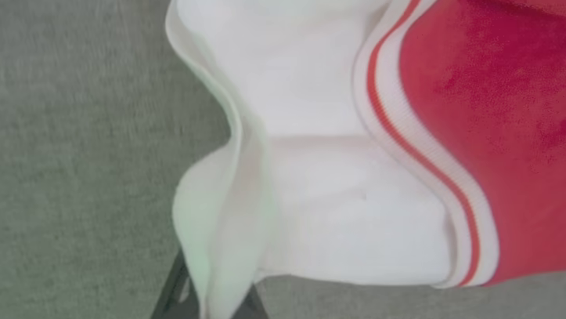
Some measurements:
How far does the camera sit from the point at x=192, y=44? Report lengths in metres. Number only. 0.109
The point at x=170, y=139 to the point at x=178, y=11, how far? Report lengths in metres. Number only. 0.037
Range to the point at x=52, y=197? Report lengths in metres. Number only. 0.102
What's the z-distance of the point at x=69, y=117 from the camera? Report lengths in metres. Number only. 0.103
